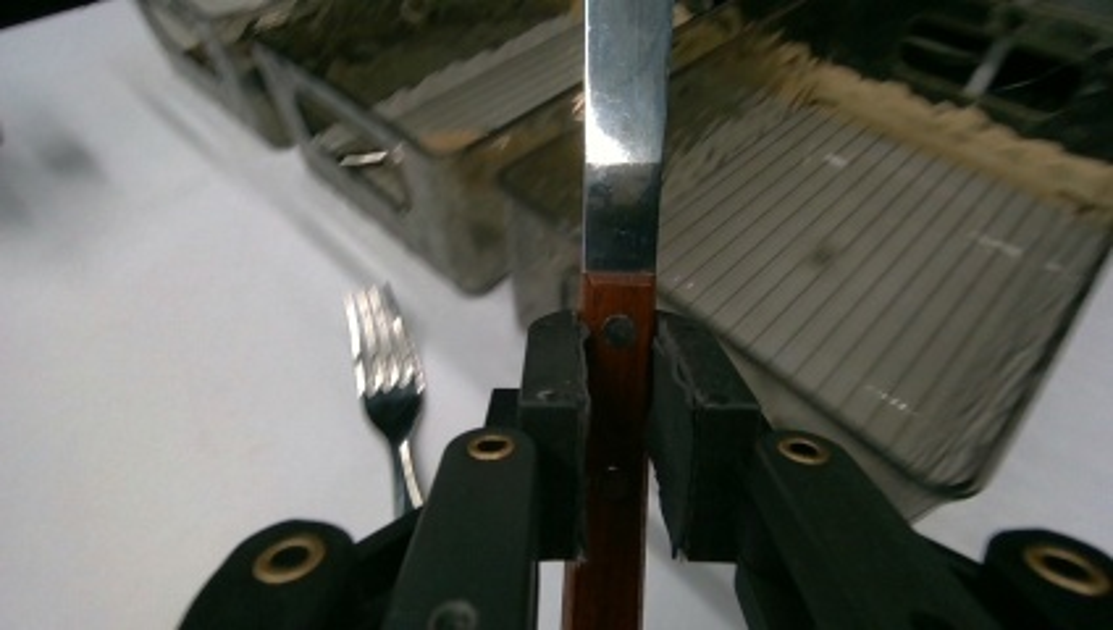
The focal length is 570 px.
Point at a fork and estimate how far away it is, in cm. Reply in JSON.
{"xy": [384, 355], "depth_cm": 23.6}
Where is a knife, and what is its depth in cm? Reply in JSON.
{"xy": [615, 263], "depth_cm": 8.7}
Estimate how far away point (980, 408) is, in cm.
20.1
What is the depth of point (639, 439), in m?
0.089
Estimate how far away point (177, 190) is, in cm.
31.4
